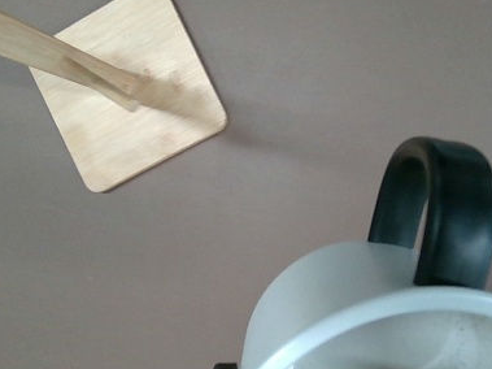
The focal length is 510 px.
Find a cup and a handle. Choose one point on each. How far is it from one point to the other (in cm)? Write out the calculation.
Cup: pixel (378, 338), depth ≈ 17.9 cm
Handle: pixel (444, 176), depth ≈ 10.9 cm
Offset in the image plane ≈ 5.2 cm
Depth offset = 17.9 - 10.9 = 7.0 cm
Total distance = sqrt(offset in the image plane^2 + depth offset^2) = sqrt(5.2^2 + 7.0^2) = 8.7 cm
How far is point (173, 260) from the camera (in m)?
0.513
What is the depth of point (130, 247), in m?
0.518
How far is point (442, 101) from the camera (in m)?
0.467
